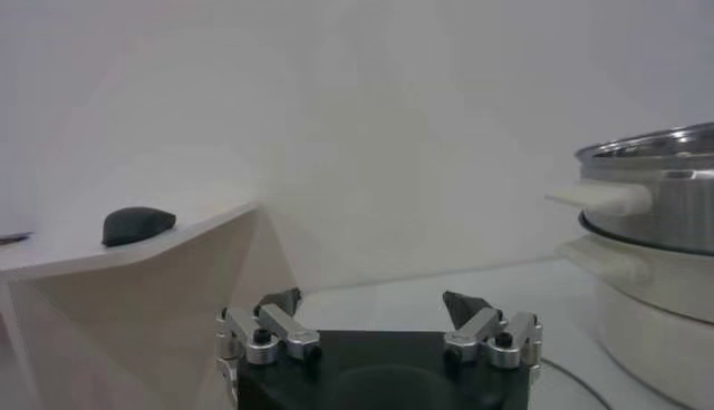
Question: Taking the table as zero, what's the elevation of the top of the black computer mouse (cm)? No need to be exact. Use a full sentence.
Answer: The top of the black computer mouse is 25cm above the table.

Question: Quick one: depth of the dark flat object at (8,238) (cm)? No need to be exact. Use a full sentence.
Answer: The range from the camera to the dark flat object at (8,238) is 79cm.

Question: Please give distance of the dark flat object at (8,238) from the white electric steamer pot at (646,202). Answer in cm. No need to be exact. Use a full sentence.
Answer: The distance from the dark flat object at (8,238) to the white electric steamer pot at (646,202) is 111cm.

